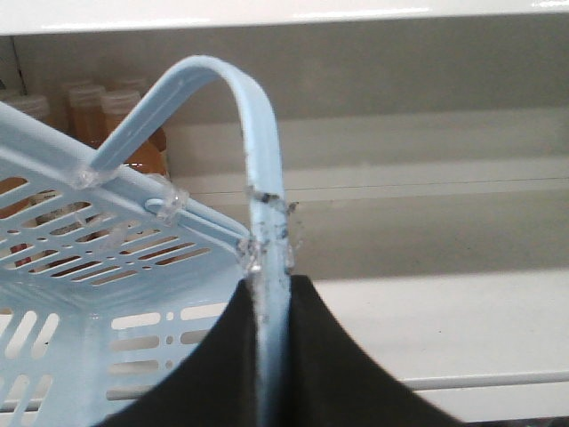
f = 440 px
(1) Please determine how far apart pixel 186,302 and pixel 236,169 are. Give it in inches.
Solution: 14.0 inches
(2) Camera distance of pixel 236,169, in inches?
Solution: 25.6 inches
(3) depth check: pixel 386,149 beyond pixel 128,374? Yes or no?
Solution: Yes
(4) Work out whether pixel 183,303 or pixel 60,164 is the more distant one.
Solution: Pixel 183,303
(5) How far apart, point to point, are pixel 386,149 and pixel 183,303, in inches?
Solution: 16.9 inches
